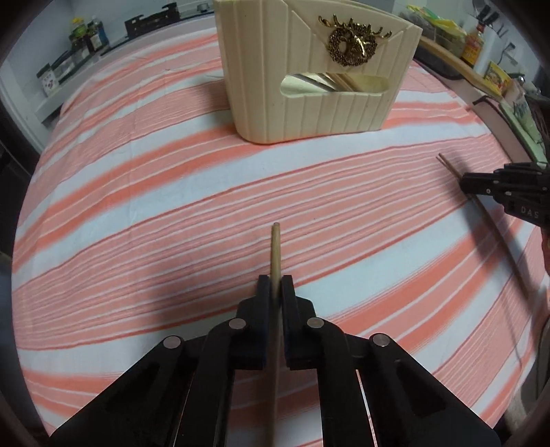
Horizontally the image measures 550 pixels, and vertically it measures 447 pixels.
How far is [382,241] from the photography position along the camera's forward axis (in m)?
0.136

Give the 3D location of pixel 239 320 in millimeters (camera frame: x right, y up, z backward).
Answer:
(-14, -38, -79)

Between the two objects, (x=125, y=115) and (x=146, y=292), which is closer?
(x=146, y=292)

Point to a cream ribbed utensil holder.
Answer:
[309,79]

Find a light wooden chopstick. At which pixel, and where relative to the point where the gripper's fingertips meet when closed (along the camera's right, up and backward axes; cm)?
[275, 250], offset (0.2, 2.1, 0.4)

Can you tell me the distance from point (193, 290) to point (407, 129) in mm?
264

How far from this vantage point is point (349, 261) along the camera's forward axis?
131 millimetres

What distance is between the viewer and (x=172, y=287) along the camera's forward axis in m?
0.125

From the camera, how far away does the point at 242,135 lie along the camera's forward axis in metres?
0.170

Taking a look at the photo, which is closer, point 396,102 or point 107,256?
point 107,256

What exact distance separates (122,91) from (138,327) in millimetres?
366

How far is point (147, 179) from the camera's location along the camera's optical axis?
0.158m

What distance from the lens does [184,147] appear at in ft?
0.564

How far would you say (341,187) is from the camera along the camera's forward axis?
15.4 centimetres

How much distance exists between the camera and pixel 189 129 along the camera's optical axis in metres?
0.182

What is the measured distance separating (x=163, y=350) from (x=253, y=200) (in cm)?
11.2

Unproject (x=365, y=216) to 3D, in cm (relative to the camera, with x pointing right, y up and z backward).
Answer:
(6.7, 0.8, -14.4)

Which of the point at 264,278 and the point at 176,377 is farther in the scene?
the point at 264,278

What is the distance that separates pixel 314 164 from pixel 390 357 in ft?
0.471
